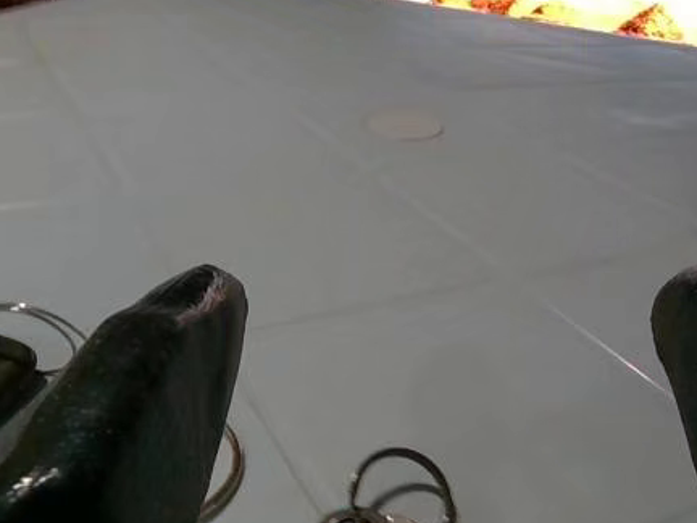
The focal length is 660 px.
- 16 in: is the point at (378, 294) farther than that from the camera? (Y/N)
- N.
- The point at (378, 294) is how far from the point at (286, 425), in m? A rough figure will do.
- Best guess: 0.07 m.
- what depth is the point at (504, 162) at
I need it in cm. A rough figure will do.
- Roughly 36 cm from the viewpoint.
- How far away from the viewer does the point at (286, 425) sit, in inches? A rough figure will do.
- 7 in, roughly.
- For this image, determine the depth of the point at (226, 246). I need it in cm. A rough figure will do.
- That's 27 cm.
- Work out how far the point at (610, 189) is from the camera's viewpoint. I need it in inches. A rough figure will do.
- I'd estimate 13 in.
